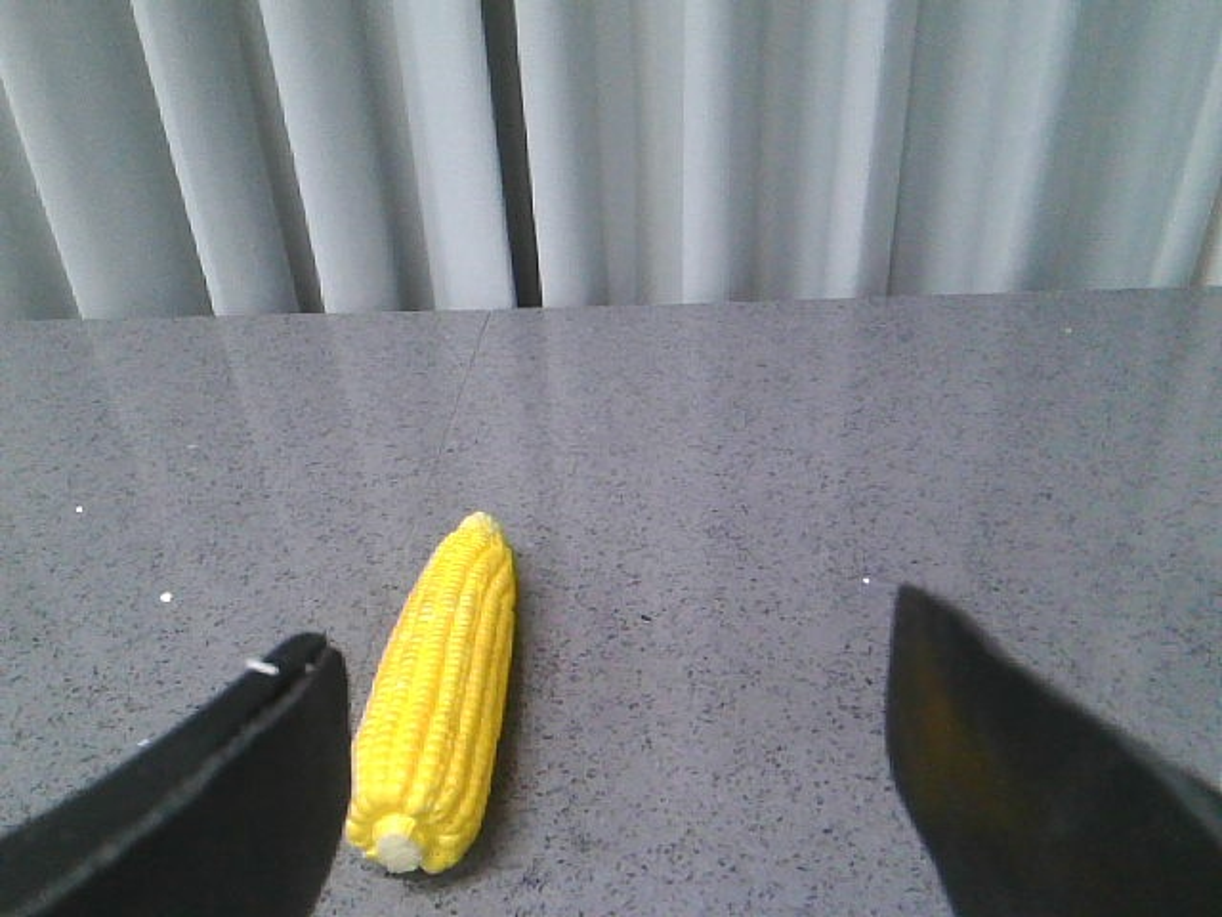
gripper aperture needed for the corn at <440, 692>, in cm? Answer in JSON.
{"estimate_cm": 5.1}

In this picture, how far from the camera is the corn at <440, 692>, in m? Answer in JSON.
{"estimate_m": 0.336}

